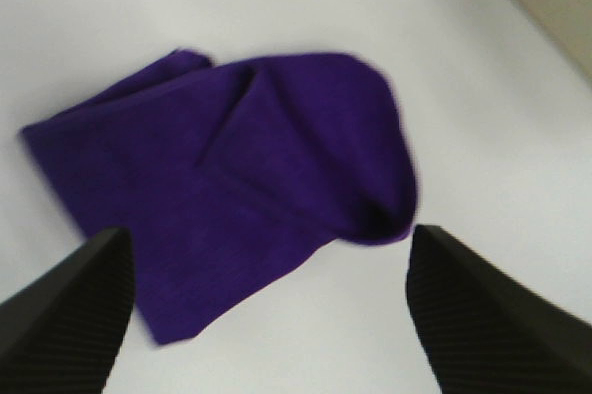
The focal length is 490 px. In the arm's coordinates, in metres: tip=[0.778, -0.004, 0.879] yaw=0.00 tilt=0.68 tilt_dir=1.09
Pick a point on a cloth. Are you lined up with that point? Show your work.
Cloth: at (237, 166)
Going straight down, the gripper lands at: (162, 252)
Gap right in the picture ≈ 0.039 m
Gap up in the picture ≈ 0.048 m
Picture right, in the arm's axes = (cos(yaw), sin(yaw)) = (cos(0.00), sin(0.00)) = (1.000, 0.000)
Picture up, in the arm's axes = (-sin(yaw), cos(yaw)) = (0.000, 1.000)
Move = gap right × picture right + gap up × picture up = 0.039 × (1.000, 0.000) + 0.048 × (0.000, 1.000) = (0.039, 0.048) m
Target = tip + move = (0.778, -0.004) + (0.039, 0.048) = (0.817, 0.044) m
Length of the move = √(0.039² + 0.048²) = 0.062 m
Lined up (within 0.02 m)? 0.062 ≥ 0.02, so no
